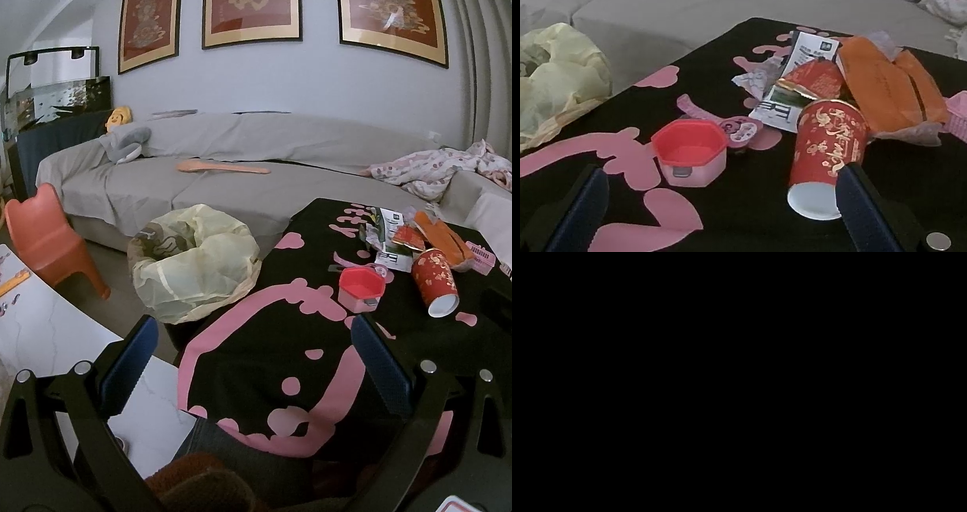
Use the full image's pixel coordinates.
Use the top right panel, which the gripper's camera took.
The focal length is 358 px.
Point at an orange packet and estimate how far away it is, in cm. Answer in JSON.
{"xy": [888, 87], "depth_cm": 33.6}
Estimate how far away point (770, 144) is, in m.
0.361
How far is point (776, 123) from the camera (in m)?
0.372
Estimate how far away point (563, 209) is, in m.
0.083
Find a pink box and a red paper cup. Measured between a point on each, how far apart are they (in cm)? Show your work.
Pink box: pixel (690, 151), depth ≈ 32.5 cm
Red paper cup: pixel (828, 151), depth ≈ 25.8 cm
Offset in the image plane ≈ 11.1 cm
Depth offset = 32.5 - 25.8 = 6.7 cm
Distance = √(offset in the image plane² + depth offset²) = √(11.1² + 6.7²) = 13.0 cm
